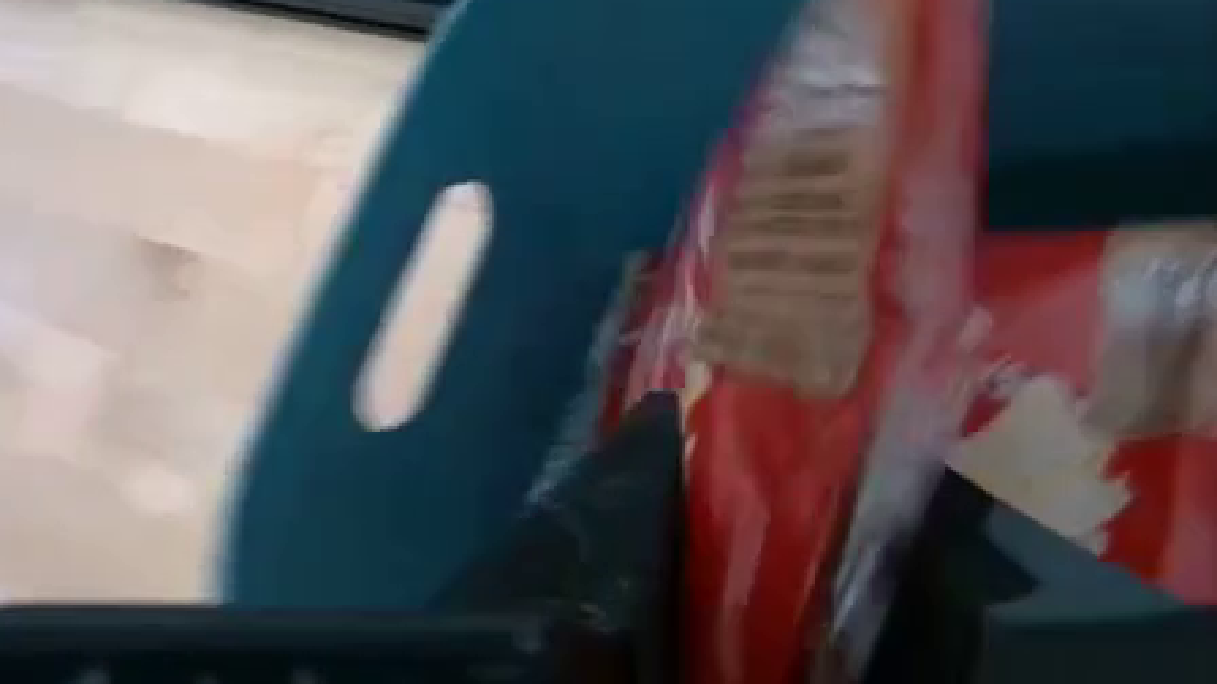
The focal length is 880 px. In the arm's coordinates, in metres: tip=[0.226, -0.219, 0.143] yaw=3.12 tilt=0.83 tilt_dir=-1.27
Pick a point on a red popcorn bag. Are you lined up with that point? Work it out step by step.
Red popcorn bag: at (819, 297)
Going straight down, the gripper lands at: (863, 552)
Error right in the image ≈ 0.017 m (as if seen from straight overhead; perspective puts the point's pixel left of the landing spot)
Error up in the image ≈ 0.000 m
Image right, in the arm's axes = (cos(yaw), sin(yaw)) = (cos(3.12), sin(3.12)) = (-1.000, 0.022)
Image up, in the arm's axes = (-sin(yaw), cos(yaw)) = (-0.022, -1.000)
Move = error right × image right + error up × image up = 0.017 × (-1.000, 0.022) + 0.000 × (-0.022, -1.000) = (-0.017, 0.000) m
New position = tip + move = (0.226, -0.219) + (-0.017, 0.000) = (0.209, -0.219) m
Length of the move = √((-0.017)² + 0.000²) = 0.017 m
Lined up (within 0.02 m)? 0.017 < 0.02, so yes
